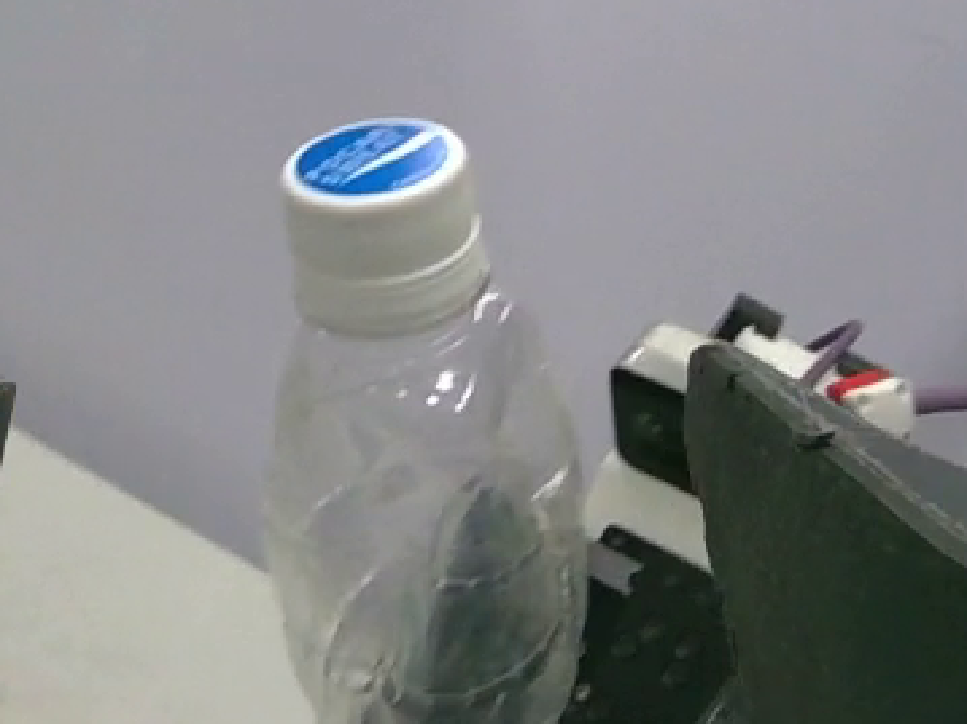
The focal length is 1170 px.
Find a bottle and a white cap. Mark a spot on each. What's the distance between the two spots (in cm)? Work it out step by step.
Bottle: at (426, 550), depth ~ 18.7 cm
White cap: at (386, 246), depth ~ 17.0 cm
Offset in the image plane ~ 4.9 cm
Depth offset = 18.7 - 17.0 = 1.7 cm
Distance = sqrt(offset in the image plane**2 + depth offset**2) = sqrt(4.9**2 + 1.7**2) = 5.2 cm
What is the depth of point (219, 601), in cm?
80.2
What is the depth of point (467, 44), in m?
0.840
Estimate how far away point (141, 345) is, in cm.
91.7
